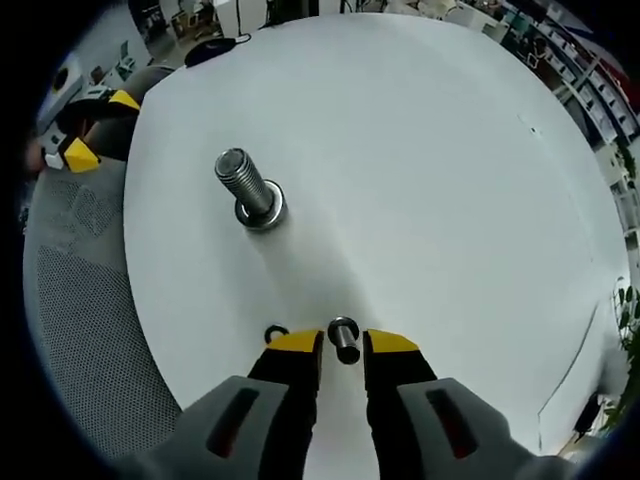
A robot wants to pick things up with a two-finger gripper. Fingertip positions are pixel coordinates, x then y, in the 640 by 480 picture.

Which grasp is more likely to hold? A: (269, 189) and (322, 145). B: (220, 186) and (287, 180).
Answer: B

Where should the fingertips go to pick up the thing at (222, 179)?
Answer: [[224, 212], [277, 169]]

